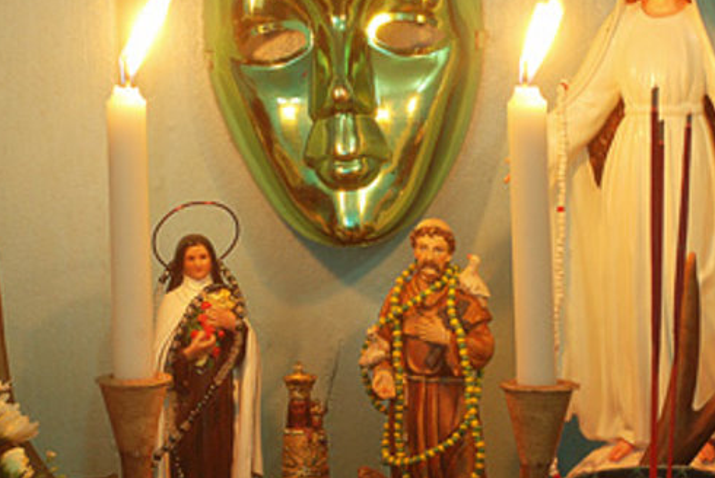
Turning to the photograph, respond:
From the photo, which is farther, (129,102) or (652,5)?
(652,5)

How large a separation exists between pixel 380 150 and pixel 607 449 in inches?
14.5

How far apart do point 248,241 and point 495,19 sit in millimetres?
342

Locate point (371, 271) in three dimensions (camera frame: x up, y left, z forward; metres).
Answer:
(-0.03, -0.01, 1.81)

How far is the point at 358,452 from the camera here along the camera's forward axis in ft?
5.98

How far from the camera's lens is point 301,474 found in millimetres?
1626

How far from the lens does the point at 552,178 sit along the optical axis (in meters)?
1.70

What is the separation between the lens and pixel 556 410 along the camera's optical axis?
1330 mm

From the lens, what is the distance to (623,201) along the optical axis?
65.9 inches

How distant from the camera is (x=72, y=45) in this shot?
1811mm

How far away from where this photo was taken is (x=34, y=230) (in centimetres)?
182

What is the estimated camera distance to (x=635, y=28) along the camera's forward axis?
1657 mm

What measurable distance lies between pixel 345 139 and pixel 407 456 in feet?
1.08

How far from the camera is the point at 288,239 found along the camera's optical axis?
5.97ft

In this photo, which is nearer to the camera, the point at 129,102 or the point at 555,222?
the point at 129,102

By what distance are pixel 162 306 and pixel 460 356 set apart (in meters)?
0.28

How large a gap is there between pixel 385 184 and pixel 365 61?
0.13 meters

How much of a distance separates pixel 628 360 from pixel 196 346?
41 centimetres

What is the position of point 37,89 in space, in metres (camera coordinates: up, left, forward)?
(0.15, 0.33, 1.81)

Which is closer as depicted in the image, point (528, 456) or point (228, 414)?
point (528, 456)

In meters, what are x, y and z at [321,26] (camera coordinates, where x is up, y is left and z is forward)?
(0.21, 0.04, 1.72)
